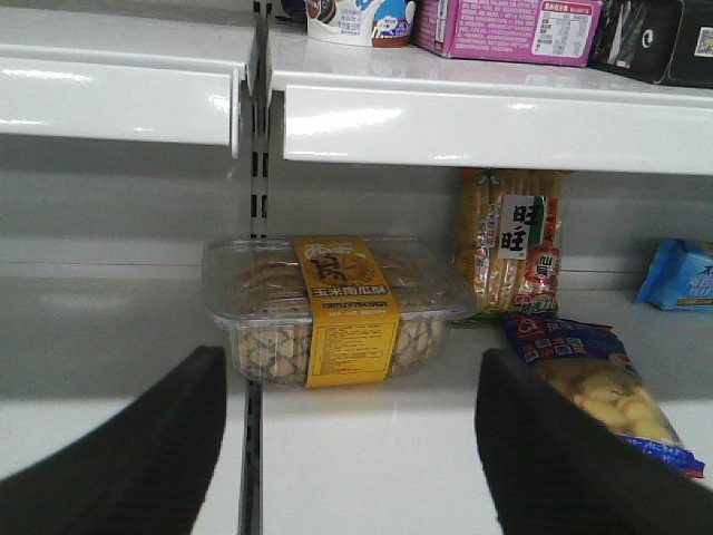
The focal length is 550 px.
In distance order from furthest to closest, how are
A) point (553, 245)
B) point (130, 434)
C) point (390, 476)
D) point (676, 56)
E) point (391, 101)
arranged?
point (553, 245) → point (390, 476) → point (676, 56) → point (391, 101) → point (130, 434)

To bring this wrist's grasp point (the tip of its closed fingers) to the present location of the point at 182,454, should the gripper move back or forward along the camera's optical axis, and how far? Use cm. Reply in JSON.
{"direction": "back", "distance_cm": 3.1}

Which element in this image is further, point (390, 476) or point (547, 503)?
point (390, 476)

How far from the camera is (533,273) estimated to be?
23.53 inches

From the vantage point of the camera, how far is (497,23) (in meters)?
0.30

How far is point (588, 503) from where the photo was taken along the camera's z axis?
70 millimetres

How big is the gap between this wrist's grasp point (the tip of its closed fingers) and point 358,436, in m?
0.34

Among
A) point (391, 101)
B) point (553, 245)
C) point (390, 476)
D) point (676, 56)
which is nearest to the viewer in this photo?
point (391, 101)

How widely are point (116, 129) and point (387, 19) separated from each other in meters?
0.18

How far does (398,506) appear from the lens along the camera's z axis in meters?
0.39

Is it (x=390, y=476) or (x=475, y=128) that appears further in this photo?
(x=390, y=476)

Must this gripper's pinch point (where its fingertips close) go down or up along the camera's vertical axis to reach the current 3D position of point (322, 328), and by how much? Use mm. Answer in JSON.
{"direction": "down", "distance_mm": 32}

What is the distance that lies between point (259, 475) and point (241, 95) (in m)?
0.29

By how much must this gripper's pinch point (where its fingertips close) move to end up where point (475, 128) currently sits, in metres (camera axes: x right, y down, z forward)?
(0.048, -0.079, 0.101)

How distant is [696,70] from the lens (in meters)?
0.26

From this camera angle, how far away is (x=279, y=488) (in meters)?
0.39

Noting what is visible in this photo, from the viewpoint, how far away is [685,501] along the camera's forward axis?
0.07 meters

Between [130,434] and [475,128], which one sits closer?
[130,434]

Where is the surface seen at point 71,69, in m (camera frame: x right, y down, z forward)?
(-0.110, -0.070, 0.214)

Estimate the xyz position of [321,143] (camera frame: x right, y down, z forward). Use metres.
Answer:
(-0.013, -0.041, 0.212)

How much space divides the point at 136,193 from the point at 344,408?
0.33 meters

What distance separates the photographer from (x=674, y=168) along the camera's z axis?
0.784ft

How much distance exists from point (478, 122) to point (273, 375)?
32.4 centimetres

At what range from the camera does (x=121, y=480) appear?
68mm

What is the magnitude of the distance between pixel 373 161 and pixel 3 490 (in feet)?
0.56

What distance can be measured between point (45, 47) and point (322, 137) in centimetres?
11.6

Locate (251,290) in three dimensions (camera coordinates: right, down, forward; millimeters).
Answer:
(-90, 34, 471)
